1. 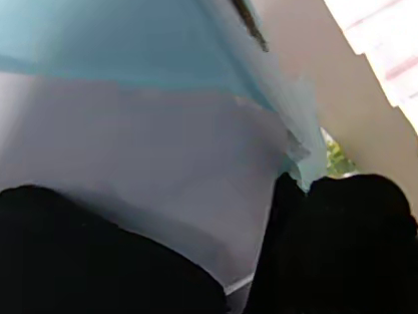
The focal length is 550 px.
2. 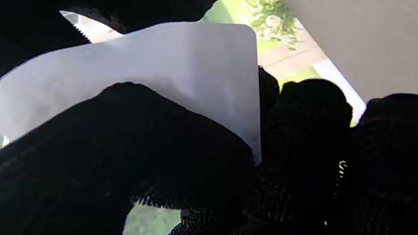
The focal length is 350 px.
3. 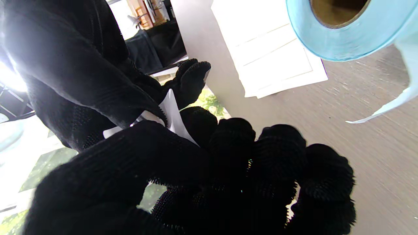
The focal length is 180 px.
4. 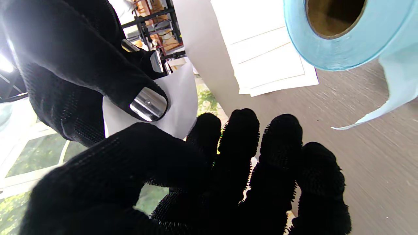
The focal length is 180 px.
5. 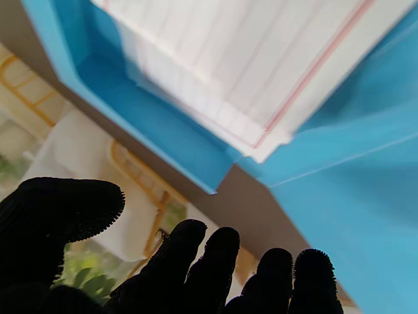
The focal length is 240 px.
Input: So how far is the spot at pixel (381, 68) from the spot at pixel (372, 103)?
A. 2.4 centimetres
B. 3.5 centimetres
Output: A
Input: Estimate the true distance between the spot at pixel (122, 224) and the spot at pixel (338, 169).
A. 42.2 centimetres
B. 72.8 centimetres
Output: A
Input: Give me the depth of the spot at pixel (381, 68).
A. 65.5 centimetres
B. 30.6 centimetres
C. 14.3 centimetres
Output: C
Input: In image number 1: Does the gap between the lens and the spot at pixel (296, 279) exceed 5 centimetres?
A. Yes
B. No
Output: A
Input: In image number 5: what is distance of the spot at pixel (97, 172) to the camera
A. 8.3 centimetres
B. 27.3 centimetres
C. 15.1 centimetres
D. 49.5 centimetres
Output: D
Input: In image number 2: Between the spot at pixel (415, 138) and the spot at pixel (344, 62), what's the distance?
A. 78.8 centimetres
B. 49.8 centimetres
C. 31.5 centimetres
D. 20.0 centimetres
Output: B
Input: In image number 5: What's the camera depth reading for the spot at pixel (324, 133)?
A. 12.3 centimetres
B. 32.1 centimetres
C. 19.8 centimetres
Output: C
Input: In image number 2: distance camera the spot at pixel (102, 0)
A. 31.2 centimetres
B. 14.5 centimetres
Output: B
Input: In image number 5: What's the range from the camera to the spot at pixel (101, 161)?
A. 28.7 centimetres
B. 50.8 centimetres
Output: B
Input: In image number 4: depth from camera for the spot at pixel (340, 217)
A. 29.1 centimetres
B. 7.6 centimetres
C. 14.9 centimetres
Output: B
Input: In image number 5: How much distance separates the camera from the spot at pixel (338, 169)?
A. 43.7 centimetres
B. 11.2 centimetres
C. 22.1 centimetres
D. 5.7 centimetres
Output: C
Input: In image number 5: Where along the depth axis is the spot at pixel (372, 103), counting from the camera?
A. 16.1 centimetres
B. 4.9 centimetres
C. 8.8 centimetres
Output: A
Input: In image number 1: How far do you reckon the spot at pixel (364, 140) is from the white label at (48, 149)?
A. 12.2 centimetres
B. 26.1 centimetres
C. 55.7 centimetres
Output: C
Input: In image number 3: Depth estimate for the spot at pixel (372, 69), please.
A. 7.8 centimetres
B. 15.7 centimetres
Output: B
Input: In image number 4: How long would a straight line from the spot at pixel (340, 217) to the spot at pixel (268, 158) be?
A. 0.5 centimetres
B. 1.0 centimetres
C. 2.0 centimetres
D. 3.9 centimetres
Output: D
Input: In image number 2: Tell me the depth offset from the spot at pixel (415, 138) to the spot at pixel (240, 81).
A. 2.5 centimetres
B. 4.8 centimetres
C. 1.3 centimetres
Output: A
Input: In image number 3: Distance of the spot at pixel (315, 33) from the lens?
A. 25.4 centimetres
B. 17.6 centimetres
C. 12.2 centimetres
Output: C
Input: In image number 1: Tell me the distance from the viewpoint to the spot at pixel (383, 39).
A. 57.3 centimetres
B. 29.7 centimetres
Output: B
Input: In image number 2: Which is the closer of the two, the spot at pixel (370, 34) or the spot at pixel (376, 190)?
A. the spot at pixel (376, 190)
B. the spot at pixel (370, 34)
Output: A
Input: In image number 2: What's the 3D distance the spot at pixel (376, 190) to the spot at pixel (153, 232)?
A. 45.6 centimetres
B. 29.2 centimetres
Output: A
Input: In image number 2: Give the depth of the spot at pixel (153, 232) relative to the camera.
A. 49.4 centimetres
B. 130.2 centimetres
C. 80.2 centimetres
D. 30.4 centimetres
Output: A
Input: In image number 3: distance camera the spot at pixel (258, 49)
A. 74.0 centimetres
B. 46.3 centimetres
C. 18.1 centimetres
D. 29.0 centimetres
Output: D
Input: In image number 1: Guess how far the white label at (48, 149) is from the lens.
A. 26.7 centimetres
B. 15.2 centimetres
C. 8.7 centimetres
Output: C
